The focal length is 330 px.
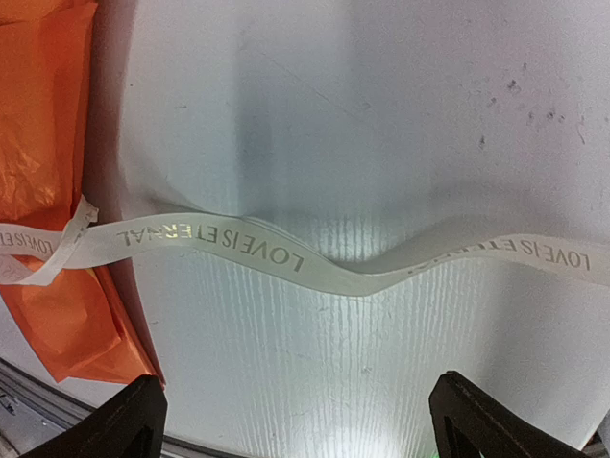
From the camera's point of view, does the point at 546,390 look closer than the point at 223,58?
No

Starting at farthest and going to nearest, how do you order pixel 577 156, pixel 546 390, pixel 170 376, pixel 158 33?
pixel 170 376 > pixel 546 390 > pixel 158 33 > pixel 577 156

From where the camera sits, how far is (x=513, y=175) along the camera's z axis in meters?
0.14

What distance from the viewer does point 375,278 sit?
0.17 m

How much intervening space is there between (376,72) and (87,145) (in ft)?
0.60

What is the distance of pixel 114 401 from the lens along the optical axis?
0.07m

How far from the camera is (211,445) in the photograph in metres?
0.26

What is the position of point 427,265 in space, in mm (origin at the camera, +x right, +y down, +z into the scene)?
(64, 19, 165)

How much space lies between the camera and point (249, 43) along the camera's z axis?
0.482ft

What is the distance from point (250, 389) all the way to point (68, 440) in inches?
7.16

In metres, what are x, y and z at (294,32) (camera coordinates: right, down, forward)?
(-0.005, -0.095, 0.141)

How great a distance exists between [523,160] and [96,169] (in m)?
0.25

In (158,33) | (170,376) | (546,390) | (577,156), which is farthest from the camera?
(170,376)

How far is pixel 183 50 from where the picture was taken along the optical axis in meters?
0.15

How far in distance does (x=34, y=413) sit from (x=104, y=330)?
1.242 feet

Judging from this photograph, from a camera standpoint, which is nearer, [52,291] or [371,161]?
[371,161]

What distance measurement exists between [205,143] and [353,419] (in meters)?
0.21

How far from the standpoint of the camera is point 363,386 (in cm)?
19.8

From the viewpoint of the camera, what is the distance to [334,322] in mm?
186

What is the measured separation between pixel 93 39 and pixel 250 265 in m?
0.18

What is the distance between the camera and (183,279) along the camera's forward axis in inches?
7.85

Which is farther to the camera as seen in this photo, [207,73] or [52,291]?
[52,291]

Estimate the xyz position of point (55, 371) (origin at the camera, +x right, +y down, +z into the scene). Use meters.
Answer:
(-0.237, 0.136, 0.232)
